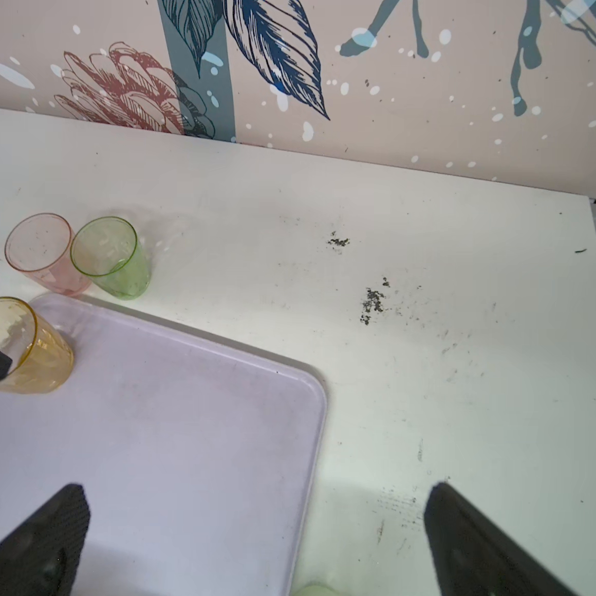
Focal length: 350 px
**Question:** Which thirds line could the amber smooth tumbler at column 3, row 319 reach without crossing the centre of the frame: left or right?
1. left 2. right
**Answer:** 1

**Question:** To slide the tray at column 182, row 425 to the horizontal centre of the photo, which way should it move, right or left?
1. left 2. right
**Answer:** 2

